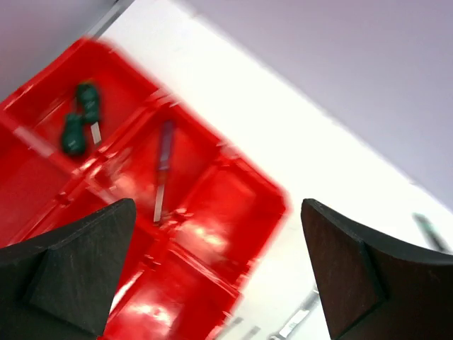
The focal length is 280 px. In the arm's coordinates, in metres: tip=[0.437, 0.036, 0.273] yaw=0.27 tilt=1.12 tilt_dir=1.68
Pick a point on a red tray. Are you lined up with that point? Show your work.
Red tray: at (187, 265)
Going straight down, the gripper lands at: (171, 220)
Error right in the image ~ 0.021 m
Error up in the image ~ -0.055 m
Image right, in the arm's axes = (cos(yaw), sin(yaw)) = (cos(0.27), sin(0.27)) = (0.964, 0.267)
Image up, in the arm's axes = (-sin(yaw), cos(yaw)) = (-0.267, 0.964)
Move = error right * image right + error up * image up = 0.021 * (0.964, 0.267) + (-0.055) * (-0.267, 0.964) = (0.035, -0.047) m
New position = tip + move = (0.437, 0.036) + (0.035, -0.047) = (0.472, -0.011) m
Distance to move = sqrt(0.035**2 + (-0.047)**2) = 0.059 m
Lined up (within 0.02 m)? 0.059 >= 0.02, so no
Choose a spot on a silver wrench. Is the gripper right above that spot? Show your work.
Silver wrench: at (310, 302)
Going straight down, the gripper lands at: (171, 220)
Error right in the image ~ 0.246 m
Error up in the image ~ -0.132 m
Image right, in the arm's axes = (cos(yaw), sin(yaw)) = (cos(0.27), sin(0.27)) = (0.964, 0.267)
Image up, in the arm's axes = (-sin(yaw), cos(yaw)) = (-0.267, 0.964)
Move = error right * image right + error up * image up = 0.246 * (0.964, 0.267) + (-0.132) * (-0.267, 0.964) = (0.272, -0.062) m
New position = tip + move = (0.437, 0.036) + (0.272, -0.062) = (0.709, -0.026) m
Distance to move = sqrt(0.272**2 + (-0.062)**2) = 0.279 m
Lined up (within 0.02 m)? 0.279 >= 0.02, so no
